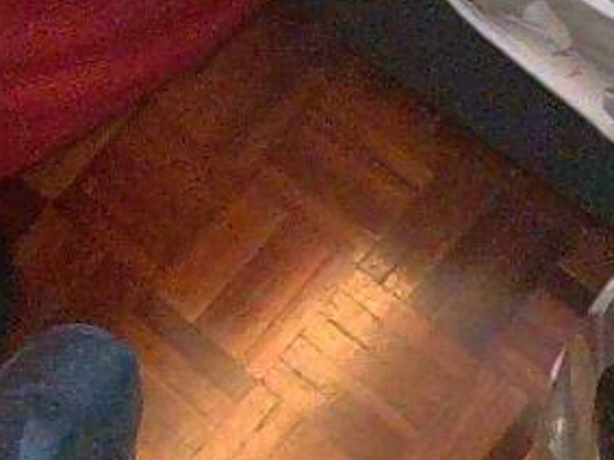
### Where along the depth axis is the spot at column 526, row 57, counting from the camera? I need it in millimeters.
485mm, roughly.

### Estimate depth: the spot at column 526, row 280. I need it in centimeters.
66.2cm.

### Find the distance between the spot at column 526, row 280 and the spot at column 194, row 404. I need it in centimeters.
I get 27.5cm.

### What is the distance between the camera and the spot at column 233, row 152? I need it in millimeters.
I'd estimate 722mm.

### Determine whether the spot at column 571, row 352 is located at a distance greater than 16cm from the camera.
yes

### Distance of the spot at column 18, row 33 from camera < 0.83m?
yes

